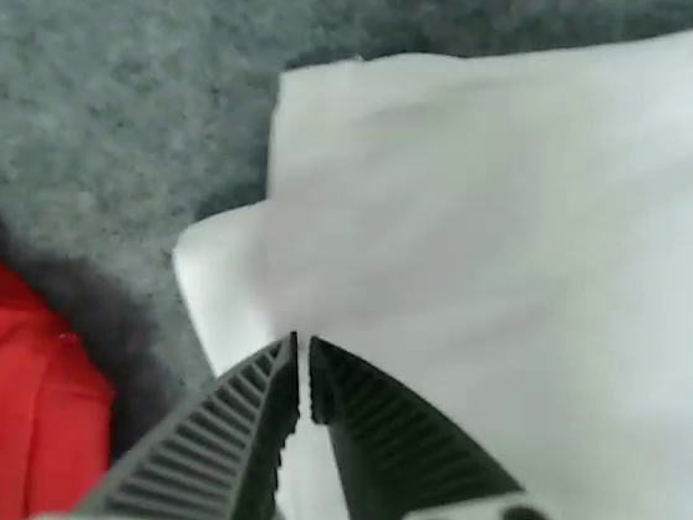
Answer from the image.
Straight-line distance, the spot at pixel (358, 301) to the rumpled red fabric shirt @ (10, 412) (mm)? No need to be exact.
90
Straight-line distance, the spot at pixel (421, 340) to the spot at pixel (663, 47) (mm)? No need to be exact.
89
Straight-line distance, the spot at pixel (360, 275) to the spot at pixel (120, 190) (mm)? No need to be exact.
65
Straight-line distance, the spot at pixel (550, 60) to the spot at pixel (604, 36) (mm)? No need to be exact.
13
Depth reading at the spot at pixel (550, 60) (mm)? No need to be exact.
132
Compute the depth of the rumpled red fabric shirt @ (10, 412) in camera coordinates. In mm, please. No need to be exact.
138
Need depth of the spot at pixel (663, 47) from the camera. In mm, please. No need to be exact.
129
